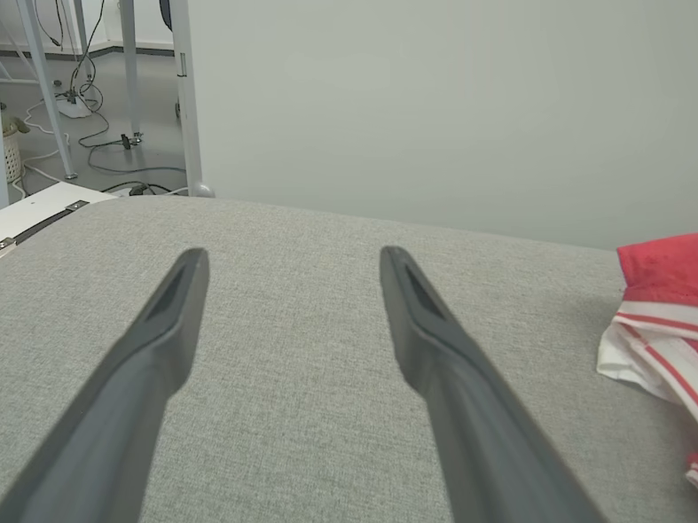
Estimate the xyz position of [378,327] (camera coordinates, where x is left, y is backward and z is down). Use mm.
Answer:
(-18, -291, 42)

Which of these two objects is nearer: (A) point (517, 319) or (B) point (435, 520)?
(B) point (435, 520)

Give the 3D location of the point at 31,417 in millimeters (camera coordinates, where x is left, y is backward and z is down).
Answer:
(169, -210, 85)

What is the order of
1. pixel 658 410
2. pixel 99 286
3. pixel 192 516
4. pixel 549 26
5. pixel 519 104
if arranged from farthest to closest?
pixel 519 104
pixel 549 26
pixel 99 286
pixel 658 410
pixel 192 516

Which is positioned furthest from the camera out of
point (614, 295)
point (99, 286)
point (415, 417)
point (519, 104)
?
point (519, 104)

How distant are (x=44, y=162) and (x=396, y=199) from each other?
4.071ft

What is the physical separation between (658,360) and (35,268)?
42.5 centimetres

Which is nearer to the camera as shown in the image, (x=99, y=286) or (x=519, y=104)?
(x=99, y=286)

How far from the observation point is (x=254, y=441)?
0.22m

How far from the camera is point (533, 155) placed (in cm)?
59.9

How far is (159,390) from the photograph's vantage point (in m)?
0.07

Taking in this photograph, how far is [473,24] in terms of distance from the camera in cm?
52.1

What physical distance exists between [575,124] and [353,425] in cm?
50.5

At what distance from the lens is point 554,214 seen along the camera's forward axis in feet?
2.10

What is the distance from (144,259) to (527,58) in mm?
490

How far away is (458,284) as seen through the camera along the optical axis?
34.1 centimetres

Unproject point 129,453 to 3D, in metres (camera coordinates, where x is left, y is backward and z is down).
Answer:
(0.032, -0.061, 0.029)

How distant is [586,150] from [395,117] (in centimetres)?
24.1

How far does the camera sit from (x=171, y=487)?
19.4 cm

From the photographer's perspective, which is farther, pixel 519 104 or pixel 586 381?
pixel 519 104

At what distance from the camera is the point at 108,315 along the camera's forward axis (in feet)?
0.91

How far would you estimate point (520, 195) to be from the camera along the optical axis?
63.3cm

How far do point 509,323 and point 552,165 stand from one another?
1.222 ft
